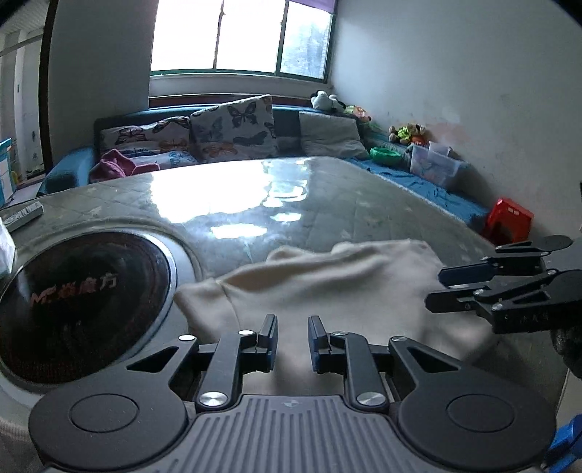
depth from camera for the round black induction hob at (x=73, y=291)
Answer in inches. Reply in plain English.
From the lens, the round black induction hob at (x=73, y=291) is about 8.5 inches away.
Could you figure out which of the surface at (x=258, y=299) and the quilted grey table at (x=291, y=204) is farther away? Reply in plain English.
Ranking the surface at (x=258, y=299) and the quilted grey table at (x=291, y=204) by depth, the farther comes out as the quilted grey table at (x=291, y=204).
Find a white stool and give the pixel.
I can't answer that: there isn't a white stool in the photo.
